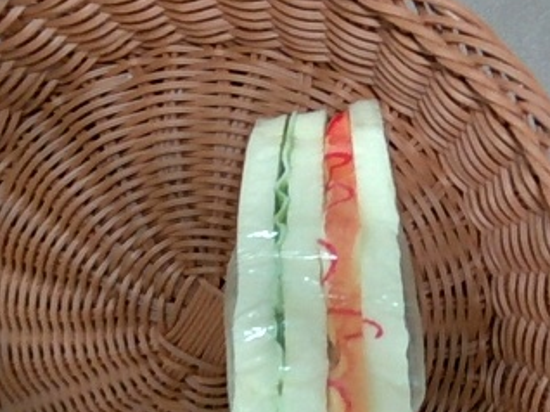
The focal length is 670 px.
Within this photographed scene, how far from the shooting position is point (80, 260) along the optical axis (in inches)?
10.94

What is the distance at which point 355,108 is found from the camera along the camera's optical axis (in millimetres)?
236

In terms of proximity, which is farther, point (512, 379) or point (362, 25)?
point (512, 379)

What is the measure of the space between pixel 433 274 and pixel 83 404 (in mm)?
156

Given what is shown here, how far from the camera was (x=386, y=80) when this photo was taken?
0.242m

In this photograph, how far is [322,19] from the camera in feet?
0.766

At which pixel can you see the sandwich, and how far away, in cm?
(320, 373), 17.9 cm

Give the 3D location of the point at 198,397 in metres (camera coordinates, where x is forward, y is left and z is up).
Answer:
(0.276, 0.031, -0.079)

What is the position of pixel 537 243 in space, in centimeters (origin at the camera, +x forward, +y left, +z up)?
(22.1, -9.0, -1.3)

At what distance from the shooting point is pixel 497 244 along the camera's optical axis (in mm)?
244

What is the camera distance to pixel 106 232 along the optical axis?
0.275 m

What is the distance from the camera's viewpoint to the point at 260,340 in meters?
0.188

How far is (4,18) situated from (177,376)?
146 millimetres

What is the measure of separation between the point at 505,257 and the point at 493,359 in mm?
44

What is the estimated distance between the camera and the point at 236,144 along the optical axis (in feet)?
0.862

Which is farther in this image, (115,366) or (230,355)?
(115,366)

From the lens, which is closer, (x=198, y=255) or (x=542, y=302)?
(x=542, y=302)
